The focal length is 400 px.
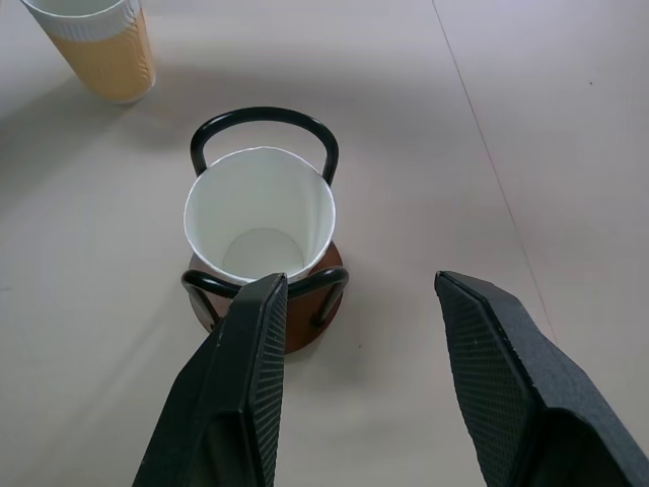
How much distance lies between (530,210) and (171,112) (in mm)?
290

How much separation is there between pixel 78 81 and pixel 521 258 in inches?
14.40

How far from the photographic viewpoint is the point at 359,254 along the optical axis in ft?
0.904

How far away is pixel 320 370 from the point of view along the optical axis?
0.241m

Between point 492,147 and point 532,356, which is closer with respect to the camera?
point 532,356

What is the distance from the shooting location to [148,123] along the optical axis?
302 mm

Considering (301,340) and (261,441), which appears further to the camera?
(301,340)

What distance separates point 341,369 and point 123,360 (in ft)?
0.426

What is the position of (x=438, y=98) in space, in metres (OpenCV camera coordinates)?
(0.103, -0.125, 0.344)

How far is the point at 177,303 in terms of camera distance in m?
0.252

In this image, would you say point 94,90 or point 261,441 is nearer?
point 261,441

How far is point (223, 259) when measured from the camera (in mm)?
259

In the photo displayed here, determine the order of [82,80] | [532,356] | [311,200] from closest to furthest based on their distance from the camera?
[532,356]
[311,200]
[82,80]

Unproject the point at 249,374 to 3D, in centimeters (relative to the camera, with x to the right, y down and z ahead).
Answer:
(-1.1, 2.1, 6.3)

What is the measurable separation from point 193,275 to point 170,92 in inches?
8.21

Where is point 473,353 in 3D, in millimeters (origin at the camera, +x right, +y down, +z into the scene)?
(30, 22, 78)

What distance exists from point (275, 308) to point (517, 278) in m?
0.258

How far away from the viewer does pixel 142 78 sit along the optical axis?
0.980 ft

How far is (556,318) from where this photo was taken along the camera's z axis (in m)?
0.281

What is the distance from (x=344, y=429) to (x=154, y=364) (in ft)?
0.386

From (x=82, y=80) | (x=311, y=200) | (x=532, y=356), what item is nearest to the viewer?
(x=532, y=356)

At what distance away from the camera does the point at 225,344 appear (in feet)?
0.225

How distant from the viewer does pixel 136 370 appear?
0.771ft
